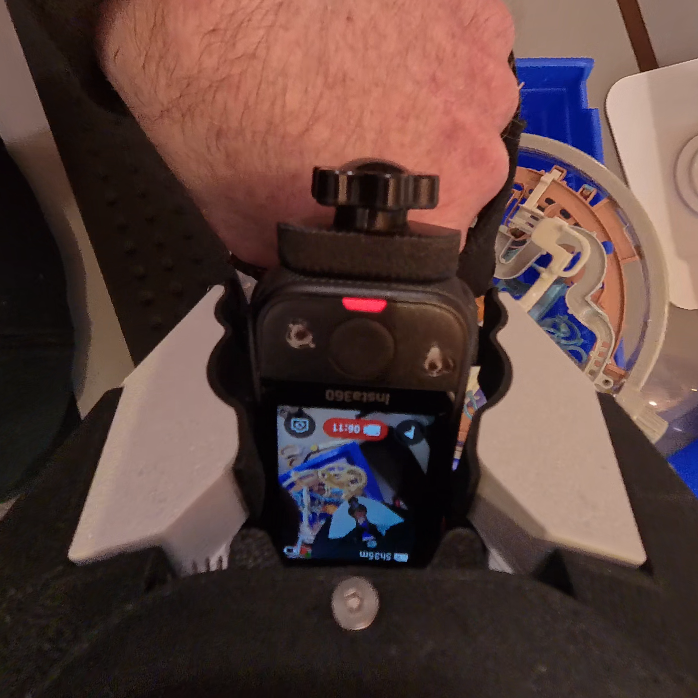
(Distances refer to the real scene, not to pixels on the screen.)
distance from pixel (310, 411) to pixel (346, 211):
0.039 metres.
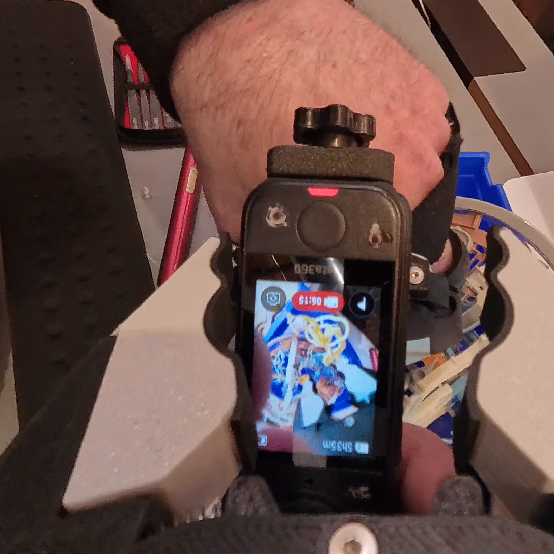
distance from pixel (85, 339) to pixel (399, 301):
0.305 metres.
